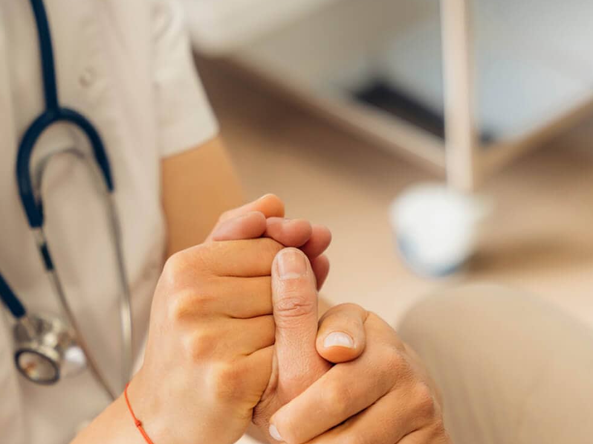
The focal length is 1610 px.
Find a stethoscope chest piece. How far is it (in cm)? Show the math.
Pixel: (47, 350)
Opposite edges: (16, 325), (78, 373)
Size in the image = √((78 − 16)² + (373 − 325)²) = 78 px
Physical size ≈ 5.2 cm
Distance = focal length × physical size ÷ size in the image = 1610 × 5.2 ÷ 78 = 107.3 cm
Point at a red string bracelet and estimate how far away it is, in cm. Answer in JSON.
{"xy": [147, 435], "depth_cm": 92.2}
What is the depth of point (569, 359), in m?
1.075
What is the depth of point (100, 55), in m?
1.082
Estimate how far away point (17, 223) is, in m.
1.079
